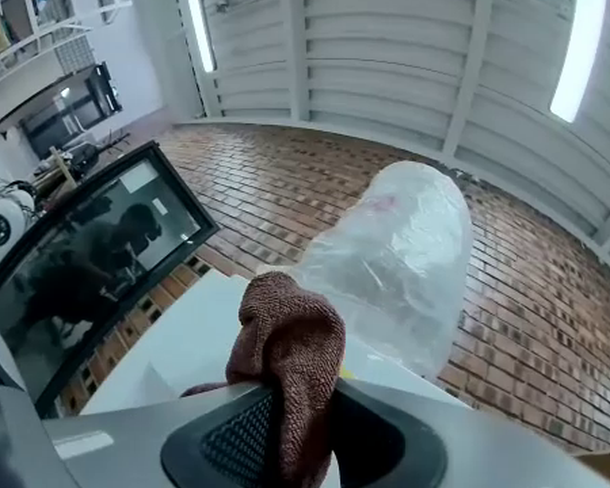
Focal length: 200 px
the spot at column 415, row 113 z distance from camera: 1582 mm.
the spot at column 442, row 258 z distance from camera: 235 mm.
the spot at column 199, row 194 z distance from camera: 1118 mm.
